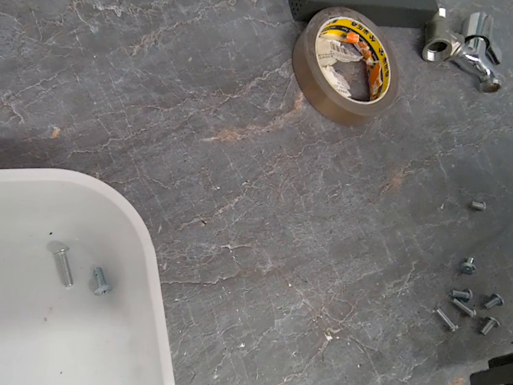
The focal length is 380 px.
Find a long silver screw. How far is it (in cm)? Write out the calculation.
Position in the image: (59, 252)
Opposite edges: (60, 245), (66, 286)
Size in the image = √((66 - 60)² + (286 - 245)²) = 41 px
Real size ≈ 2.4 cm
Depth = focal length · real size / size in the image = 380 · 2.4 / 41 = 22.2 cm
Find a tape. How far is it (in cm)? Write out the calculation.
Position in the image: (337, 34)
Opposite edges: (310, 20), (379, 114)
Size in the image = √((379 - 310)² + (114 - 20)²) = 117 px
Real size ≈ 9.6 cm
Depth = focal length · real size / size in the image = 380 · 9.6 / 117 = 31.2 cm
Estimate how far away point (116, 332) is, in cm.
23.6
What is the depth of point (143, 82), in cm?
28.4
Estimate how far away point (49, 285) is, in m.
0.230
